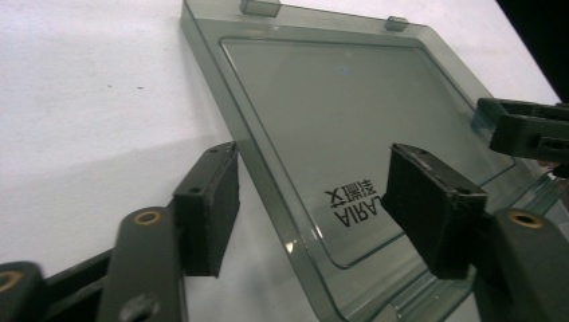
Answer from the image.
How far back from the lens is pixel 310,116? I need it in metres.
0.135 m

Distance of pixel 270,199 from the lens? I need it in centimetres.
10.1 cm

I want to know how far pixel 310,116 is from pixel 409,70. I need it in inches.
4.6 in

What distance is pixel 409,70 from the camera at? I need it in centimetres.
21.0 cm

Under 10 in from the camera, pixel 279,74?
Yes

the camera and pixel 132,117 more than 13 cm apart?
No

